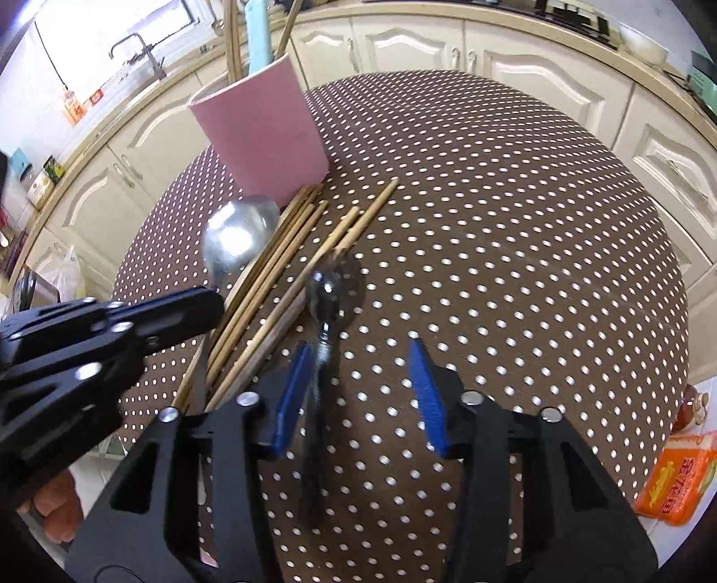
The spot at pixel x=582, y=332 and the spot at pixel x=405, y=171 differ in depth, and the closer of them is the spot at pixel x=582, y=332.
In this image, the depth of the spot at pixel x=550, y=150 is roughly 8.0 in.
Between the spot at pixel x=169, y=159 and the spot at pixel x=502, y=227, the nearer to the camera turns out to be the spot at pixel x=502, y=227.
